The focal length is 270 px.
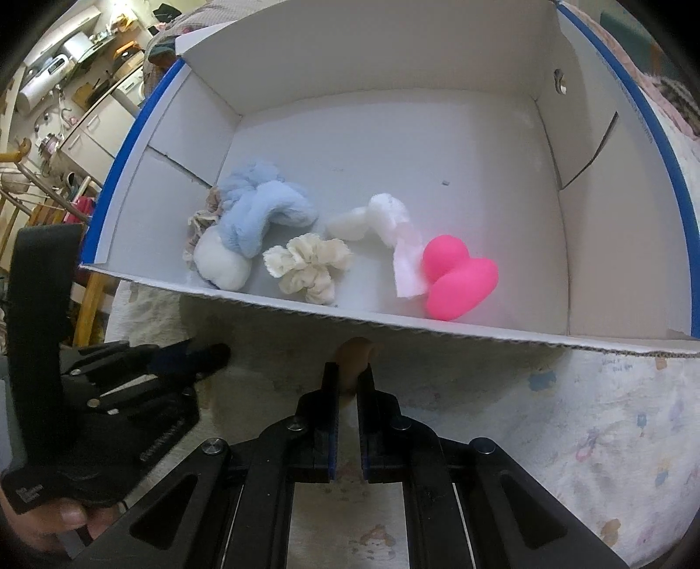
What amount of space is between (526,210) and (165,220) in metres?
0.292

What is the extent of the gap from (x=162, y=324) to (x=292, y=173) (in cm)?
19.2

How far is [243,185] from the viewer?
0.176 metres

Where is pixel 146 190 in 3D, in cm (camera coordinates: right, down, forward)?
(-17.0, -9.5, 16.5)

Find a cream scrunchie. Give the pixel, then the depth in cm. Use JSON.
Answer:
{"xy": [306, 262], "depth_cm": 15.2}

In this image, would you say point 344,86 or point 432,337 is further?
point 344,86

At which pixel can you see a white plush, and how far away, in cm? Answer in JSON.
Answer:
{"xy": [221, 262], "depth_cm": 15.6}

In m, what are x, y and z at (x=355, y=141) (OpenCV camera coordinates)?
(0.006, -0.136, 0.196)

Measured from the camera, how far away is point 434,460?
63mm

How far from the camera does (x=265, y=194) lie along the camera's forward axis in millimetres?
153

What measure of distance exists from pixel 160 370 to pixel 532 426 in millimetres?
216

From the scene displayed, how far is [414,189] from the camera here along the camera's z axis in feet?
0.575

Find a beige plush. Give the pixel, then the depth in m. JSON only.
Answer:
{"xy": [199, 221], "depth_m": 0.188}

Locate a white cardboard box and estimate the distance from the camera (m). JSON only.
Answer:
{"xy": [437, 144], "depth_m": 0.174}

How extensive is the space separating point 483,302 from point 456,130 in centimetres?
14.0

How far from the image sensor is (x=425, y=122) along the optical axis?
17.9cm

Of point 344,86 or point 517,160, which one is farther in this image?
point 344,86

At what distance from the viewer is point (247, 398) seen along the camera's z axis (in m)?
0.176

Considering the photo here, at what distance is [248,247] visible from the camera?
15.9 cm

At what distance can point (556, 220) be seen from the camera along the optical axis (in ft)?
0.463

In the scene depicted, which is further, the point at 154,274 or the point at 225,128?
the point at 225,128

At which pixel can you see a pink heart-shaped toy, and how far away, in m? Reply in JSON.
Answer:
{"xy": [459, 275], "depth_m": 0.123}

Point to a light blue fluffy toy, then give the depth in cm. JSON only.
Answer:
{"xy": [258, 209], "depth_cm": 15.1}
